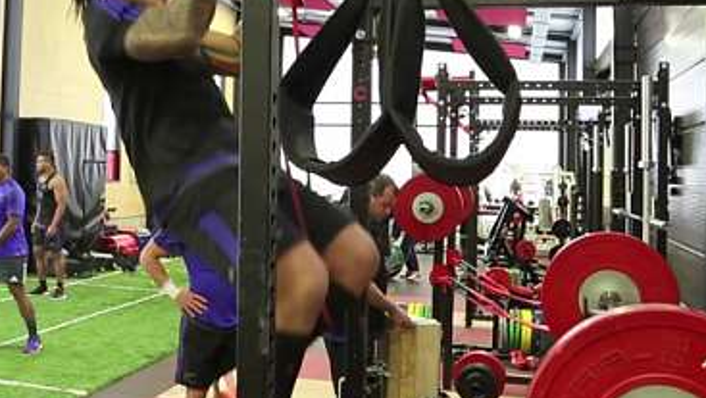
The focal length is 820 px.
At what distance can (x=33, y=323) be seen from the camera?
17.3ft

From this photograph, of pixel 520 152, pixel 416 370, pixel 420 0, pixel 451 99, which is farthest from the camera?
pixel 520 152

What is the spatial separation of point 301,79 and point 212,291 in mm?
1578

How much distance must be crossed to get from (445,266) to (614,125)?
8.05 feet

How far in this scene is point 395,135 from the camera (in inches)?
51.5

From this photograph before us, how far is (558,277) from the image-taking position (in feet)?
12.3

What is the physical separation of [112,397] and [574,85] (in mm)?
3862

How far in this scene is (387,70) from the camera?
1.30 m

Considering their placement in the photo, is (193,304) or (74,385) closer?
(193,304)

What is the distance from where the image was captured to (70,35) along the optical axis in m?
10.6

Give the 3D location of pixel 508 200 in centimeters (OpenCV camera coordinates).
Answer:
(174, 1, 938)

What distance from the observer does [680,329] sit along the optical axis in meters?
1.34

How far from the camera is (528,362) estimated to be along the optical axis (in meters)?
5.65

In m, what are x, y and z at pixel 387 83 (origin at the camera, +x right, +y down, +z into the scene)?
(0.05, -0.18, 1.29)

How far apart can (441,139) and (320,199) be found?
3.77 meters

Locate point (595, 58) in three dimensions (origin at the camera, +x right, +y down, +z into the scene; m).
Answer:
(3.37, -1.97, 11.63)

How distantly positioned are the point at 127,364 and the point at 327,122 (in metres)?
11.2

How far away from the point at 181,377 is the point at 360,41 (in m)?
1.48

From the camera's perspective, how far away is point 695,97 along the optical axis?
5854mm

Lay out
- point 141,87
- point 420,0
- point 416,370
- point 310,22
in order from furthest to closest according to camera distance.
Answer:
point 310,22, point 416,370, point 141,87, point 420,0

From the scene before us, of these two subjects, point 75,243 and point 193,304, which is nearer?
point 193,304

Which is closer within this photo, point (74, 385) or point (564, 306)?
point (564, 306)

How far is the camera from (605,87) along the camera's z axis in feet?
19.9
